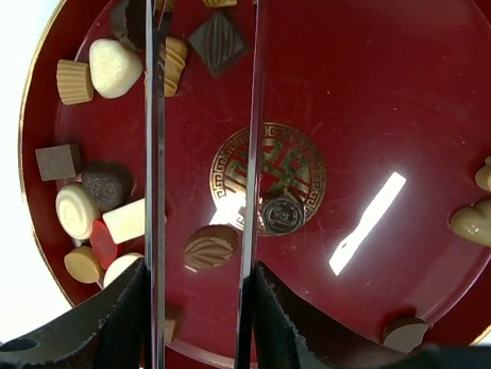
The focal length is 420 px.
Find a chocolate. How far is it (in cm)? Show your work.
Pixel: (218, 42)
Endpoints: (203, 24), (234, 64)
Size in pixels = √((234 − 203)² + (64 − 24)²) = 51 px
Real size ≈ 2.6 cm
Distance from the camera = focal length × real size ÷ size in pixels = 420 × 2.6 ÷ 51 = 21.4 cm
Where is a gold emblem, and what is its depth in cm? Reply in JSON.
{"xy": [293, 167], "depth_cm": 24.8}
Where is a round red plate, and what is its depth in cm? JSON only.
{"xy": [404, 79], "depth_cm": 22.5}
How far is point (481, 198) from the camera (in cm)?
23.5
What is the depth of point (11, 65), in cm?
26.4
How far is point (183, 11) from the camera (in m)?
0.232
